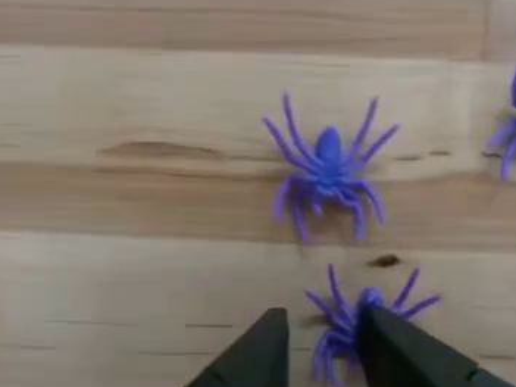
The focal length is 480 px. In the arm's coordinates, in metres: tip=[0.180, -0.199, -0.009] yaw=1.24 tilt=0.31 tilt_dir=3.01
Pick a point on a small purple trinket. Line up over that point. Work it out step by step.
Small purple trinket: at (335, 346)
Spot straight below the gripper: (333, 320)
Gap right in the picture: about 0.001 m
Gap up in the picture: about -0.006 m
Picture right, in the arm's axes = (cos(yaw), sin(yaw)) = (cos(1.24), sin(1.24)) = (0.325, 0.946)
Picture up, in the arm's axes = (-sin(yaw), cos(yaw)) = (-0.946, 0.325)
Move = gap right * picture right + gap up * picture up = 0.001 * (0.325, 0.946) + (-0.006) * (-0.946, 0.325) = (0.006, -0.001) m
New position = tip + move = (0.180, -0.199) + (0.006, -0.001) = (0.186, -0.200) m
Distance to move = sqrt(0.006^2 + (-0.001)^2) = 0.006 m
Lined up before the move (within 0.02 m)? 0.006 < 0.02, so yes
